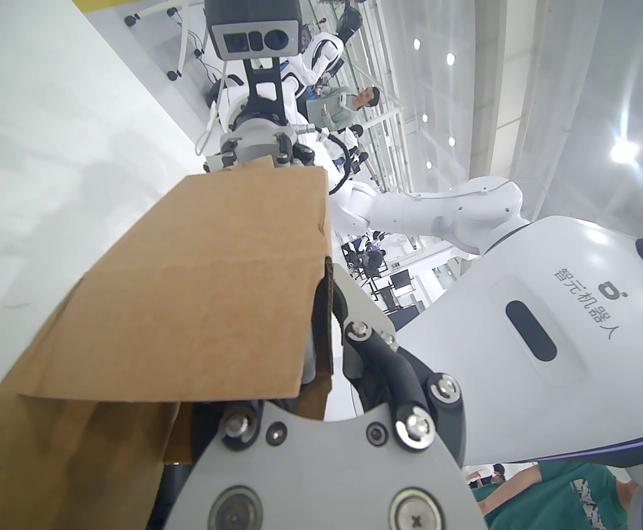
How far back from the lens is the spot at (389, 349)?
[a] 326 mm [b] 86 mm [c] 167 mm
Answer: b
how far the spot at (271, 349) from the spot at (389, 349)
[a] 28 mm [b] 18 mm [c] 11 mm [d] 45 mm
Answer: d
What's the range from the camera to the spot at (271, 349)?
[a] 27 mm [b] 40 mm [c] 61 mm
Answer: c
